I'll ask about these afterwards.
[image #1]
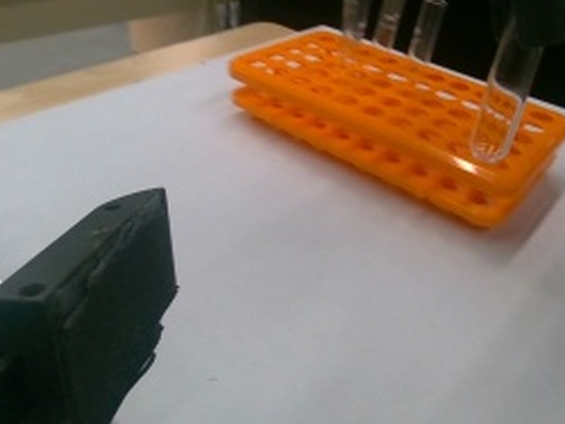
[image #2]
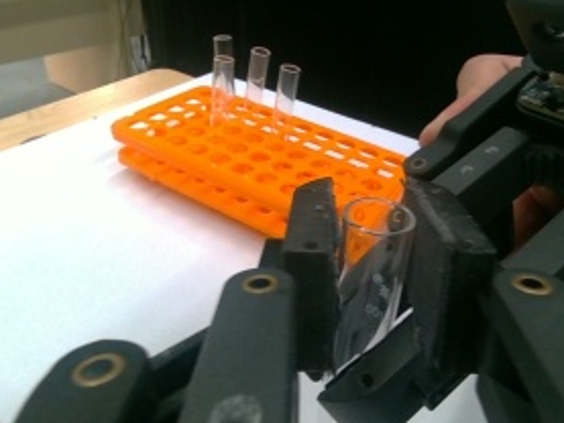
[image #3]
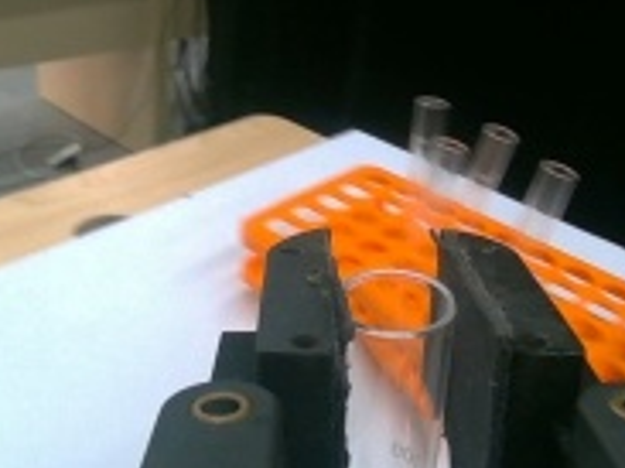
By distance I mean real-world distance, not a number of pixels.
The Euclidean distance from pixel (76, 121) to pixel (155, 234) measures 1832 mm.
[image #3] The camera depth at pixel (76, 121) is 2178 mm.
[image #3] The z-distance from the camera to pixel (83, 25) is 1722 mm.
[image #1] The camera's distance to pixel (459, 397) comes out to 219 mm.
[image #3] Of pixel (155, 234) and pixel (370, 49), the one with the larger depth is pixel (370, 49).
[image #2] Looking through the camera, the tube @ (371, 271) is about 92 mm away.
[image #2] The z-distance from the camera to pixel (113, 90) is 607 mm.
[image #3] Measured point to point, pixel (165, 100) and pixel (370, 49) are 690 mm apart.
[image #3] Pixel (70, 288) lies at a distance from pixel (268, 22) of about 1158 mm.
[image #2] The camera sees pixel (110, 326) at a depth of 282 mm.
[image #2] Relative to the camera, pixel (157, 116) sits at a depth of 412 mm.
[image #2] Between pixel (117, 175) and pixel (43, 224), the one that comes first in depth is pixel (43, 224).
